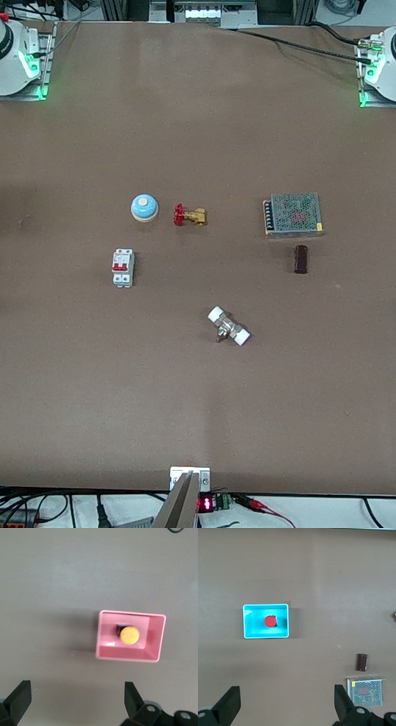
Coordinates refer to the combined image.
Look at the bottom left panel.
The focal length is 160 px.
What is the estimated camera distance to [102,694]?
45.4 centimetres

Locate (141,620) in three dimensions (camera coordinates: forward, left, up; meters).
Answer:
(0.422, -0.109, 0.017)

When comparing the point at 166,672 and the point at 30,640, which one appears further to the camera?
the point at 166,672

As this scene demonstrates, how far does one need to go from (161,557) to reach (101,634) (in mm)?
241

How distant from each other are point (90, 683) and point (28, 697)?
320 mm

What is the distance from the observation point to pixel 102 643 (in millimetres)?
424

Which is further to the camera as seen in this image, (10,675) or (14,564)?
(10,675)

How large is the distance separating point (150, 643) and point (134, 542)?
25.0 centimetres

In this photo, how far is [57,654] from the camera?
0.422 metres

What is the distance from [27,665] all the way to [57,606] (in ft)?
0.585

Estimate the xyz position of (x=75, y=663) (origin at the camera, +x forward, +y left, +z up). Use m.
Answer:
(0.431, 0.063, -0.098)

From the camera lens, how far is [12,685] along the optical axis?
1.404 ft

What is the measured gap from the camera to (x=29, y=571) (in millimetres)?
379

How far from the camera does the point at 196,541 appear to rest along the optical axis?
0.399 metres

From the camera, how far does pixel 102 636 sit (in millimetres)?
421

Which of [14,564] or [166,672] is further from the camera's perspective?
[166,672]

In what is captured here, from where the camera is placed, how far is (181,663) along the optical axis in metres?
0.455
